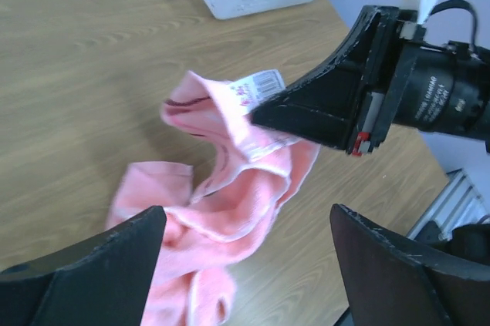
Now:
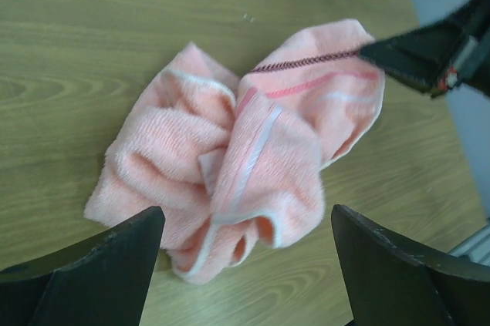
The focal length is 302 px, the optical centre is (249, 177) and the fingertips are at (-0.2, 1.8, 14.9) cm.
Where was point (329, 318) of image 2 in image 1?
[318, 325]
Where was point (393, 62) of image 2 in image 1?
[295, 126]
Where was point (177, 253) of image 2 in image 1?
out of view
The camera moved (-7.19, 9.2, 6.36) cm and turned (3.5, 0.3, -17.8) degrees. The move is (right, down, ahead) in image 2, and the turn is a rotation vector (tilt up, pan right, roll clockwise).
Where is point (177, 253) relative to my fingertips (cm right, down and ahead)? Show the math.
Same point in image 1: out of view, so can't triangulate
Depth by eye ≈ 25.2 cm
Right of the camera = (x − centre x) × depth / focal length = (177 − 249) × 25.2 / 302 = -6.0 cm
Down from the camera = (y − centre y) × depth / focal length = (253 − 177) × 25.2 / 302 = 6.3 cm
Offset = (right, down, depth) − fingertips = (-6.0, 6.3, 25.2) − (-0.2, 1.8, 14.9) = (-5.8, 4.5, 10.3) cm
Between the fingers? no
